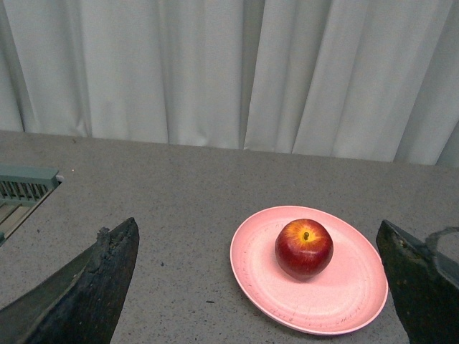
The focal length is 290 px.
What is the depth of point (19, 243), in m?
0.449
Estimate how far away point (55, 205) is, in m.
0.530
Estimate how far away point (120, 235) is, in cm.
8.6
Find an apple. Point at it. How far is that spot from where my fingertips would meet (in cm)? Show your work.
Where the fingertips would meet: pixel (258, 228), depth ~ 10.2 cm
Apple: pixel (303, 241), depth ~ 38.5 cm
Ahead = object depth - fingertip depth = 38.5 - 10.2 = 28.3 cm
Right of the fingertips ~ 9.0 cm
Down from the fingertips ~ 7.0 cm
Straight-line distance = sqrt(ahead**2 + right**2 + down**2) = sqrt(28.3**2 + 9.0**2 + 7.0**2) = 30.5 cm
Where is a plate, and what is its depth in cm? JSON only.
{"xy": [343, 299], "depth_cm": 38.7}
